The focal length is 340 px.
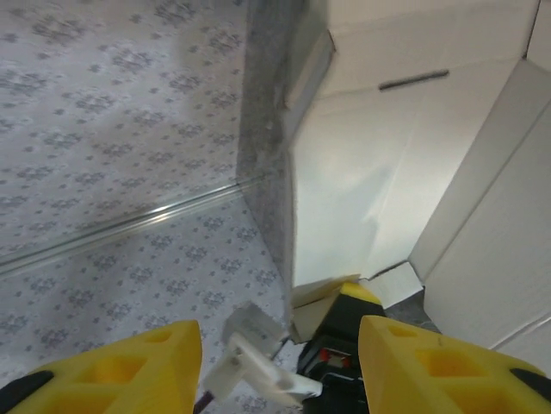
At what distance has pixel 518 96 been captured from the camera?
0.18m

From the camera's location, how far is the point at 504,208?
204 millimetres

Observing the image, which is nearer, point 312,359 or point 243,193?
point 312,359

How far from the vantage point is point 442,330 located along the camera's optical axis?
0.30 meters

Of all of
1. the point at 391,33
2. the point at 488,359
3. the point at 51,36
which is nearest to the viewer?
the point at 488,359

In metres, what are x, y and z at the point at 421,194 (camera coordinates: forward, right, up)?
(0.243, 0.105, 0.009)

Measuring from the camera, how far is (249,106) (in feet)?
1.88

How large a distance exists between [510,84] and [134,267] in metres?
0.76

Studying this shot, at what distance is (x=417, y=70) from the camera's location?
162 millimetres

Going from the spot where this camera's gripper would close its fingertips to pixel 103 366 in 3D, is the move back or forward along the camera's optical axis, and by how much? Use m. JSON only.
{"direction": "back", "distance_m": 0.023}

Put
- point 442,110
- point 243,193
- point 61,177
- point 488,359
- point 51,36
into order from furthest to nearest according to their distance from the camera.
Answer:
point 243,193 → point 61,177 → point 51,36 → point 442,110 → point 488,359

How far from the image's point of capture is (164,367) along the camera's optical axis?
0.07 metres

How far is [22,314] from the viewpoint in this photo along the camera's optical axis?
0.69 meters

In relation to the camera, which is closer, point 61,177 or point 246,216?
point 61,177

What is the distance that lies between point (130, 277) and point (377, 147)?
706 mm

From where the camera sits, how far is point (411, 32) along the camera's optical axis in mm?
145

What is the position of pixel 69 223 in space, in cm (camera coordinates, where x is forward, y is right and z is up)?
(70.6, -43.9, -3.5)

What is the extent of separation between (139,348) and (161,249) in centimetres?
75.6

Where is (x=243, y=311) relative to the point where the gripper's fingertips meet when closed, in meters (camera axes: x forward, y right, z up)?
(0.149, -0.025, -0.040)

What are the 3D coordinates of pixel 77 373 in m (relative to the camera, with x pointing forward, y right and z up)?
(0.065, -0.039, -0.032)

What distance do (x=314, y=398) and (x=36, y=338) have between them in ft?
2.29

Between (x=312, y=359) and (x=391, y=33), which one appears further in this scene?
(x=312, y=359)

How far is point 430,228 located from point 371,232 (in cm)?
5.5

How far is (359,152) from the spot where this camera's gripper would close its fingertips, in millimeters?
122

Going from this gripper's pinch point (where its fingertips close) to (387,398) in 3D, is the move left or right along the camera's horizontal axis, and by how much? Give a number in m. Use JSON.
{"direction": "right", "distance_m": 0.023}

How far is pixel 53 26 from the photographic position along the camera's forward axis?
0.36 metres

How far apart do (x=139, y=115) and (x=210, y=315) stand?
45.7 centimetres
